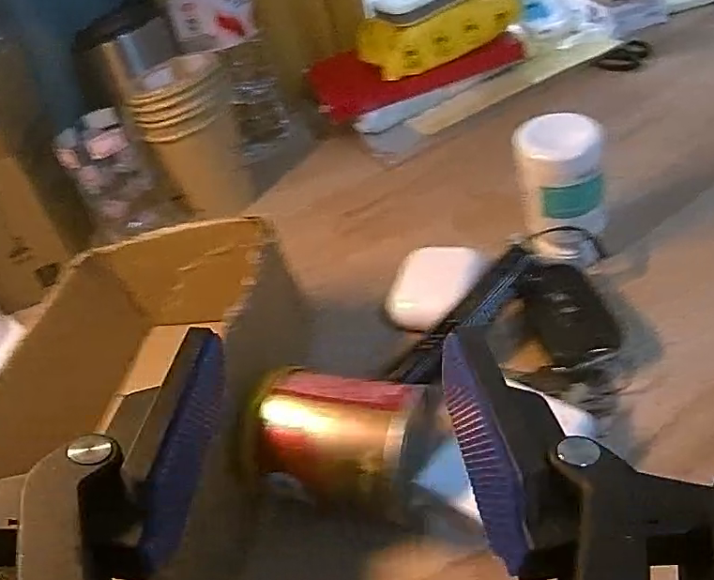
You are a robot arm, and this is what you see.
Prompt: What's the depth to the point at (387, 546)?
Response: 217 mm

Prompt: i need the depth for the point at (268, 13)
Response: 467 mm

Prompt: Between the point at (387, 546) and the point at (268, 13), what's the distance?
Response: 437 mm

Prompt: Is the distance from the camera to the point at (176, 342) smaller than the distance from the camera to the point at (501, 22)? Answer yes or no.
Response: Yes

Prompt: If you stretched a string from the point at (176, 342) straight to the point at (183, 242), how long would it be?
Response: 67 mm

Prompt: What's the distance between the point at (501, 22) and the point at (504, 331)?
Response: 292 mm

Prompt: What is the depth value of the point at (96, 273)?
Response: 313 mm

